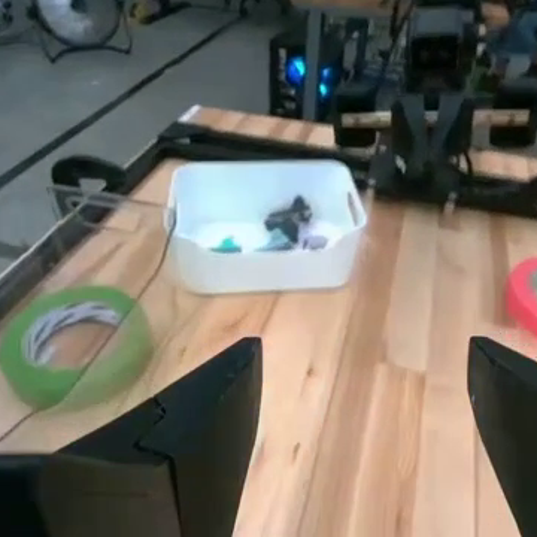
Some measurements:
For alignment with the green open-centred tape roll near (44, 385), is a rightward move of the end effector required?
no
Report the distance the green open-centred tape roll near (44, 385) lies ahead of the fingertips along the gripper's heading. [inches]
8.8
